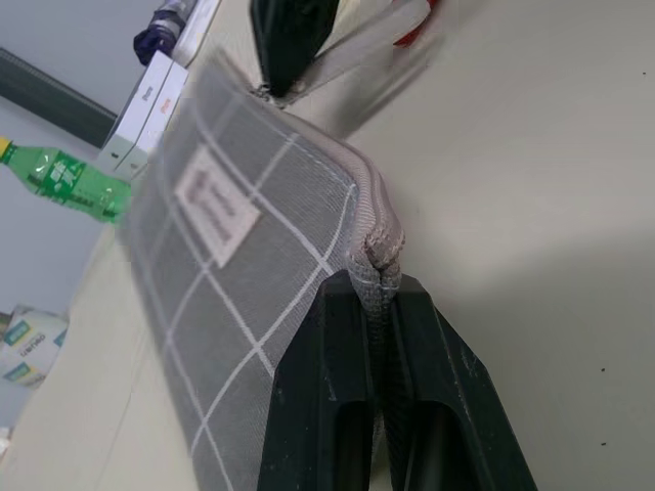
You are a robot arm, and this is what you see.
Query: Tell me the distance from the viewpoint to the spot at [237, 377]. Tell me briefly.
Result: 0.138 metres from the camera.
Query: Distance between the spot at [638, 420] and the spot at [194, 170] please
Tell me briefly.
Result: Somewhere around 0.198 metres.
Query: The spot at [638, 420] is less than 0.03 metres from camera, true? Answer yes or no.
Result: no
